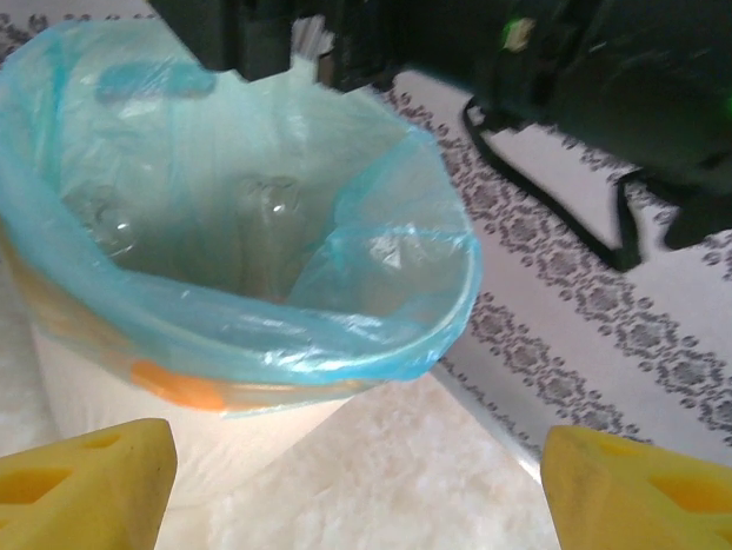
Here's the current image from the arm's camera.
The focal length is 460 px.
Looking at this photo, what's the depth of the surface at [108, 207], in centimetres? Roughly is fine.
29 centimetres
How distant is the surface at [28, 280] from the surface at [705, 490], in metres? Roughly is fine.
0.21 metres
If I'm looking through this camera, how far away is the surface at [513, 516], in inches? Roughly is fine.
21 inches
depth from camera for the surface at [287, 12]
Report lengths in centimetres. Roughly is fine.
13 centimetres
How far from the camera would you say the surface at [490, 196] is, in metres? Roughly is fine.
0.55 metres
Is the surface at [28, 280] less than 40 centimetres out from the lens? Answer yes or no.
yes
